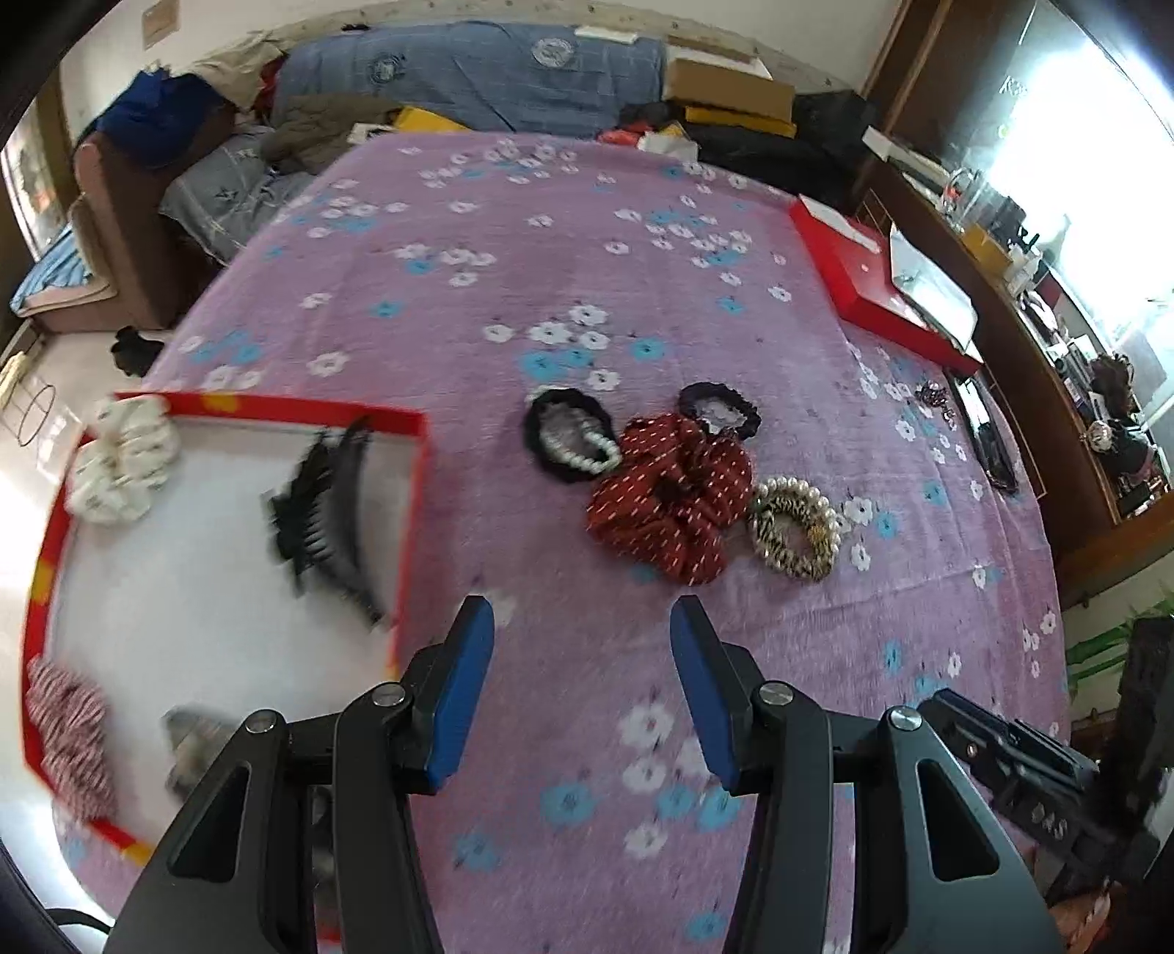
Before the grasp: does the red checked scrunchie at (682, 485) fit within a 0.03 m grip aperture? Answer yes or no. no
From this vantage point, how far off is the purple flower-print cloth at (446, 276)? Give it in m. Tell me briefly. I'd say 0.310 m.
